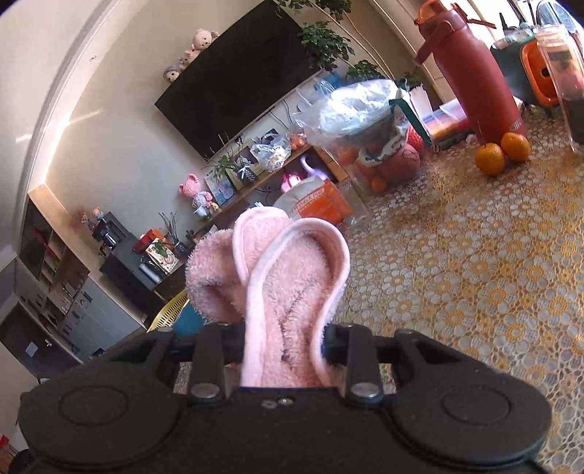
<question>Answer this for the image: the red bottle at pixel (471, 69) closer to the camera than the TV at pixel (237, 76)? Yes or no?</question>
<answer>yes</answer>
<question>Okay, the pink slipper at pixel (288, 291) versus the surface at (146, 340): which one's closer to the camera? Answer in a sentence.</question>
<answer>Comparing how far the pink slipper at pixel (288, 291) and the surface at (146, 340) are from the camera, the nearer is the surface at (146, 340).</answer>
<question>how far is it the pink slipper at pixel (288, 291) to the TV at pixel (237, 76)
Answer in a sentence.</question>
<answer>Measured in 3D, the distance from the pink slipper at pixel (288, 291) to the TV at pixel (237, 76) is 191.0 cm.</answer>
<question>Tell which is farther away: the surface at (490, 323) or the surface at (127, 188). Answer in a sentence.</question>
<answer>Ranking the surface at (490, 323) and the surface at (127, 188) by depth, the farther comes out as the surface at (127, 188).</answer>
